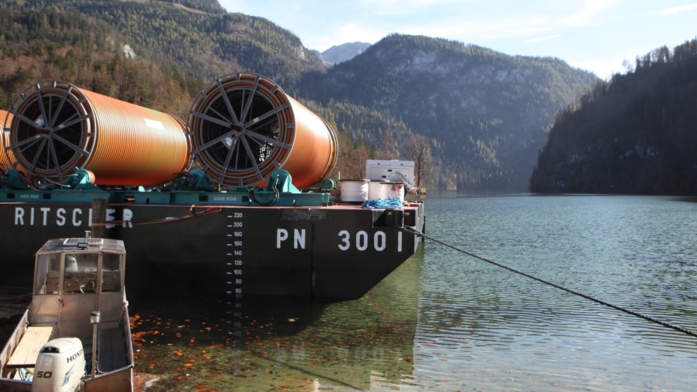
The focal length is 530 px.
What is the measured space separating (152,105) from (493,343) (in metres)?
77.8

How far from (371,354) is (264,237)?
353cm

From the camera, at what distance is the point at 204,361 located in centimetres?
860

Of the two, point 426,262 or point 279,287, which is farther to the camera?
point 426,262

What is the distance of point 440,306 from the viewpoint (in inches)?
510

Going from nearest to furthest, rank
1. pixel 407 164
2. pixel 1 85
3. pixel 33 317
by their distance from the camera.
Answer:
pixel 33 317 → pixel 407 164 → pixel 1 85

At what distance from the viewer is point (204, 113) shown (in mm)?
12984

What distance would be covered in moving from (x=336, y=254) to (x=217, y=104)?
5.05 m

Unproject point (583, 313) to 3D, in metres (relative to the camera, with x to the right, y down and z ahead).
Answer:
(5.45, 2.71, 12.34)

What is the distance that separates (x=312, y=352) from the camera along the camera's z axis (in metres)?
9.16

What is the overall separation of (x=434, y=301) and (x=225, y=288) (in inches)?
208

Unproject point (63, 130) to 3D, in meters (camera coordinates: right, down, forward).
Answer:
(-7.62, -1.76, 14.27)

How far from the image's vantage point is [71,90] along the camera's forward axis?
13555mm

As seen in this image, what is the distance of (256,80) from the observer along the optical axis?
41.3 feet

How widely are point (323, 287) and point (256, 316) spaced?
4.99 ft

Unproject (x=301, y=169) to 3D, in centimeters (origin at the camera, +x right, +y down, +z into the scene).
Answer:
(-122, -69, 1370)

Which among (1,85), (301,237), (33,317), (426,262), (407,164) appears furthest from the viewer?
(1,85)

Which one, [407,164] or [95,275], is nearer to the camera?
[95,275]

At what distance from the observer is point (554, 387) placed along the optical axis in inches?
306

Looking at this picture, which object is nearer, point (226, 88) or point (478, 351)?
point (478, 351)

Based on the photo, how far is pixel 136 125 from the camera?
1466 cm

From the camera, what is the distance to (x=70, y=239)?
8523 mm

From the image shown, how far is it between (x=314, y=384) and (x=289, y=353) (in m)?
1.44
